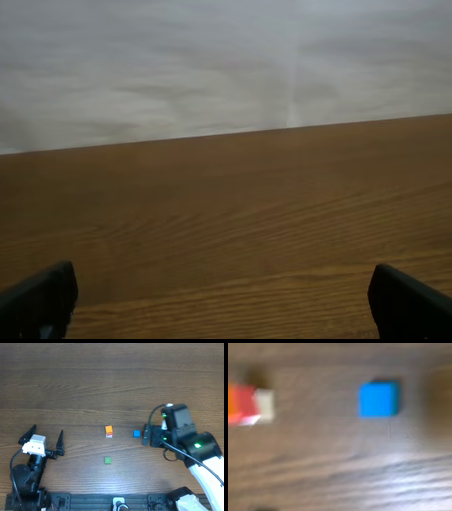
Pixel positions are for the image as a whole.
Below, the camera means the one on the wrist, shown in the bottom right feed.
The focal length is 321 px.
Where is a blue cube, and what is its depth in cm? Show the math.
Pixel: (378, 399)
Edges: (357, 398), (400, 398)
Size in the image = 400 − 357 = 43 px
Real size ≈ 3.5 cm
Depth = focal length × real size ÷ size in the image = 321 × 3.5 ÷ 43 = 26.1 cm
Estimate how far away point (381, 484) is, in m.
0.285
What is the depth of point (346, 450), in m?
0.289
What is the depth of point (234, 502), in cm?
32.0
